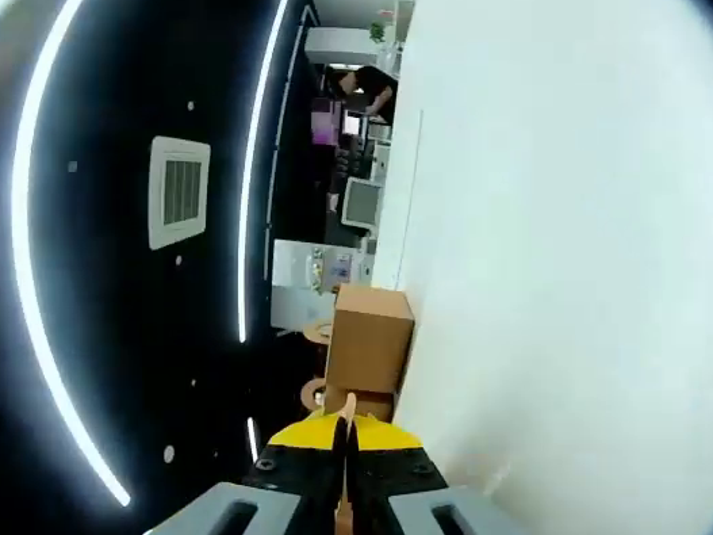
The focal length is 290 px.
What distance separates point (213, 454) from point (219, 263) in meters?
2.80

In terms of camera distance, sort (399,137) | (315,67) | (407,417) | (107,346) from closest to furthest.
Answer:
(407,417) < (399,137) < (107,346) < (315,67)

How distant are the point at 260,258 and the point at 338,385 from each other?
4908 mm

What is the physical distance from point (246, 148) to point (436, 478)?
403.9cm

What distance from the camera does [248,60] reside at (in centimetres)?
280.6

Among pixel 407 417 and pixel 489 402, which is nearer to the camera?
pixel 489 402

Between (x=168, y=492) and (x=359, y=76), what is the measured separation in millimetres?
4673

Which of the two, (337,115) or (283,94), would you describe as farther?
(283,94)

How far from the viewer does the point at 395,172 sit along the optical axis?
0.67 meters

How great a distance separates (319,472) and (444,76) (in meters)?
0.35

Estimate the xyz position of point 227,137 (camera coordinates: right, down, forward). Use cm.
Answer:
(-149.7, -156.3, 288.5)

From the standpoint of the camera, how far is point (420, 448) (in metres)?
0.08

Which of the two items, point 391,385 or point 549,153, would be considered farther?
point 391,385

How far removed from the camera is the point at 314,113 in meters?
2.78

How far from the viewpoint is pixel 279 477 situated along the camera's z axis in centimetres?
6.1

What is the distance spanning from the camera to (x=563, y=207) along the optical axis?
0.268 ft

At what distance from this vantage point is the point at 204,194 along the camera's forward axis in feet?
8.45

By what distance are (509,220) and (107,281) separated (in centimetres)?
226.5

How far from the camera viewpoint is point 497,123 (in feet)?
0.46

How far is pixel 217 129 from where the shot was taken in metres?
2.61

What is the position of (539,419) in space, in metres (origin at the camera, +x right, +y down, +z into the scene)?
(0.064, 0.051, 0.074)

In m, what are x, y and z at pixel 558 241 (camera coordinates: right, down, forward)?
(0.073, -0.010, 0.084)

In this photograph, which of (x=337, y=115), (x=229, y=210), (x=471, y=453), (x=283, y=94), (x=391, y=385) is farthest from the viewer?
(x=283, y=94)
